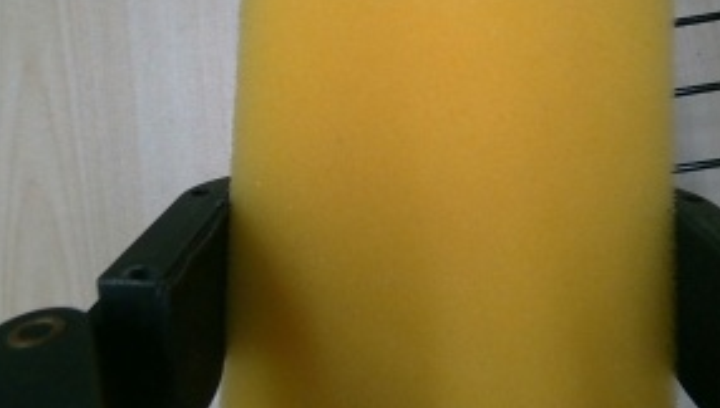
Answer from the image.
How much further from the lens than the sponge located at [451, 180] is the surface at [71, 200]?
Answer:
11.4 cm.
In this picture, how far from the camera is the surface at [356, 326]?
Answer:
7.3 cm.
Looking at this photo, what's the depth of the surface at [514, 283]?
Answer:
7.1 cm.
So how far away from us is the surface at [210, 341] in this picture?
Answer:
7.4 cm.
What's the depth to the surface at [429, 343]?
Answer:
7.2 cm.
